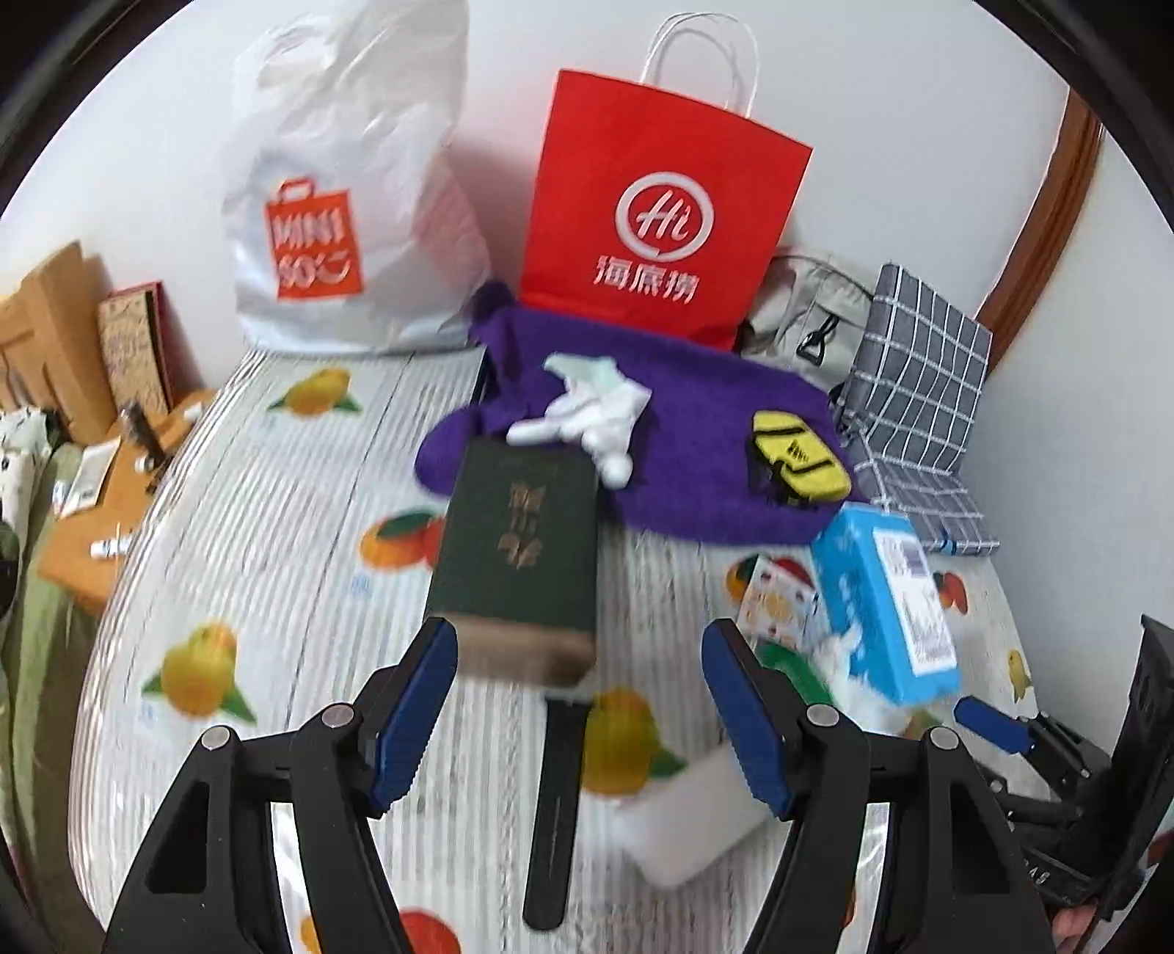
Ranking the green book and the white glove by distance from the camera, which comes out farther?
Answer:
The white glove
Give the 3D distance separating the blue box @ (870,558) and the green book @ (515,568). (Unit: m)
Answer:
0.244 meters
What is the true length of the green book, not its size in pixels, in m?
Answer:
0.126 meters
